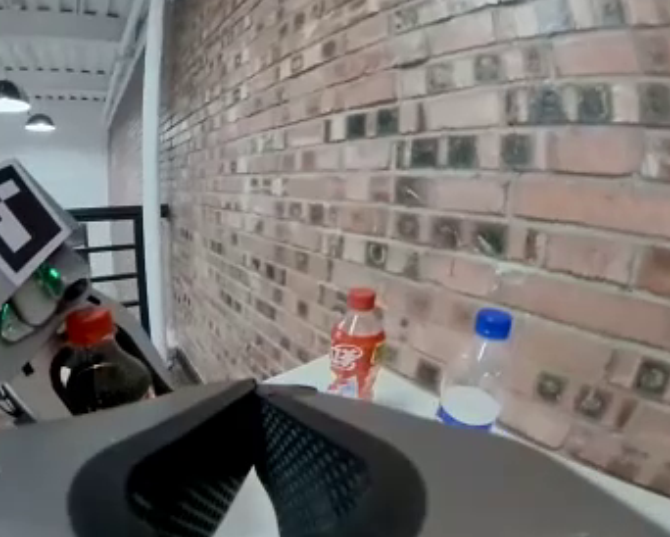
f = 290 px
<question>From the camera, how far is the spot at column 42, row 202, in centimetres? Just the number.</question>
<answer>11.2</answer>
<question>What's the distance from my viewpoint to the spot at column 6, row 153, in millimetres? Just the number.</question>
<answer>2504</answer>
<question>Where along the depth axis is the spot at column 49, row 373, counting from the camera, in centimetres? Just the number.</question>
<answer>11.4</answer>
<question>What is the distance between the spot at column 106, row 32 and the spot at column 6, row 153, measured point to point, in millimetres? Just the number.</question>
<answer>2906</answer>
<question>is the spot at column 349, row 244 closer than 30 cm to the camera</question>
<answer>no</answer>
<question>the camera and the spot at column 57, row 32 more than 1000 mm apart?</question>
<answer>yes</answer>
